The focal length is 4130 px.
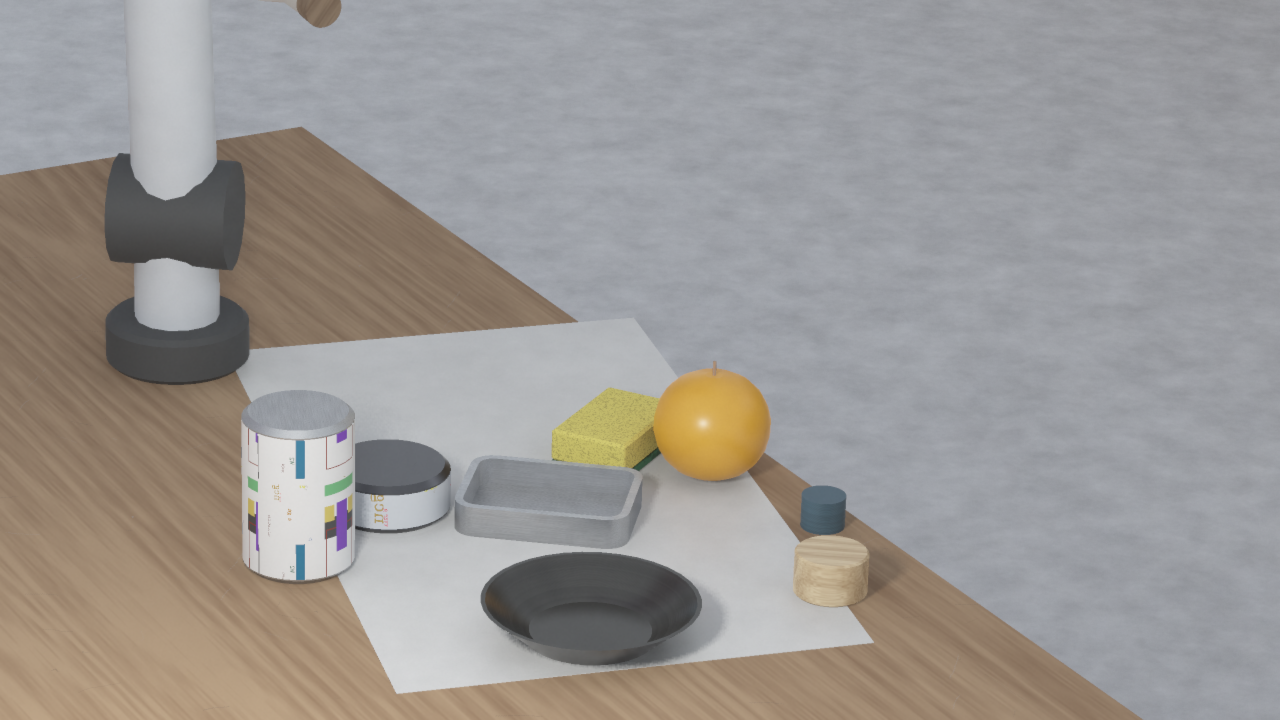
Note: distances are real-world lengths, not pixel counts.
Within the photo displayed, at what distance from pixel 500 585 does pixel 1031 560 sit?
211.5 cm

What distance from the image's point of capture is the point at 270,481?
8.765 feet

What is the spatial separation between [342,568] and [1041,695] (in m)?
0.469

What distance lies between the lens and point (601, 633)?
2.640 m

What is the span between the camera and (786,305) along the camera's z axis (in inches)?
212.20

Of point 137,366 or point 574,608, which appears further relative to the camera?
point 137,366

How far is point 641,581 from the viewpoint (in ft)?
8.806

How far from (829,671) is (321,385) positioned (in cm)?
55.6

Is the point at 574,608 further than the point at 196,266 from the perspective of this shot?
No

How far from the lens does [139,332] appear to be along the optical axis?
2.993 metres

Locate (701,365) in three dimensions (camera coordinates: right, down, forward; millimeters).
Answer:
(77, 7, 5197)

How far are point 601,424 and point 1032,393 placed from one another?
2.325 meters

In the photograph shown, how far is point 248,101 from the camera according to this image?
6055 mm

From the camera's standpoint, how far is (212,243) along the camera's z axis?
2.958 metres

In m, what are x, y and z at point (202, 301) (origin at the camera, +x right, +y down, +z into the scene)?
(-0.318, -0.043, 2.998)

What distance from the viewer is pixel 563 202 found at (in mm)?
5712

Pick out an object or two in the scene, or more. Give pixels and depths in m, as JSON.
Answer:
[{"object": "can", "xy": [399, 486], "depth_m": 2.763}, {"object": "cylinder", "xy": [823, 510], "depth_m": 2.788}]

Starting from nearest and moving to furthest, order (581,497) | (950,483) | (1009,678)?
(1009,678) < (581,497) < (950,483)
